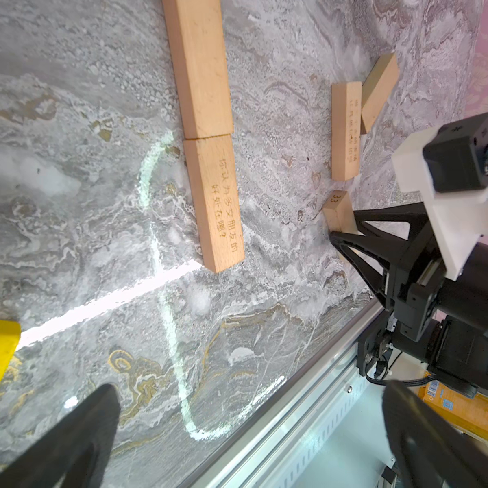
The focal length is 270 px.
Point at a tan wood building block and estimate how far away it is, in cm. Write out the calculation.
Location: (209, 153)
Endpoints: (207, 138), (225, 269)
Span in pixels = √((225 - 207)² + (269 - 138)²) = 132 px
Real span ≈ 7.3 cm
Depth = focal length × real span / span in pixels = 270 × 7.3 / 132 = 14.9 cm
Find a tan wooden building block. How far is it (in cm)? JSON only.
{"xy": [347, 92], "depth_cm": 22.2}
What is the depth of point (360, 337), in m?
0.390
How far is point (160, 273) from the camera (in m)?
0.161
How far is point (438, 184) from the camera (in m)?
0.165
